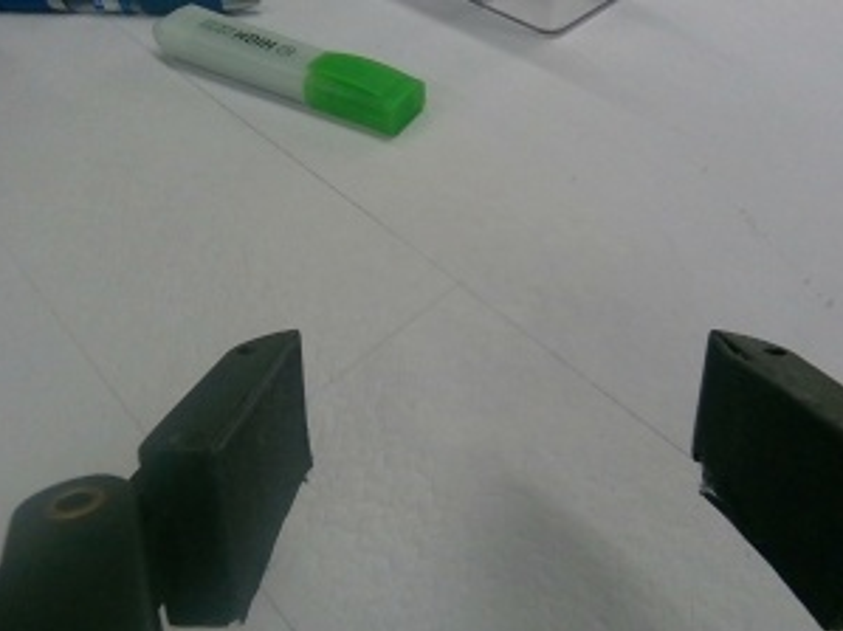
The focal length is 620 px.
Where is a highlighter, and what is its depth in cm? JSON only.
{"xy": [345, 85], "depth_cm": 22.2}
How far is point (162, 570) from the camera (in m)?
0.07
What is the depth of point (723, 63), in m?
0.25
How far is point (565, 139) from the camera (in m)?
0.22
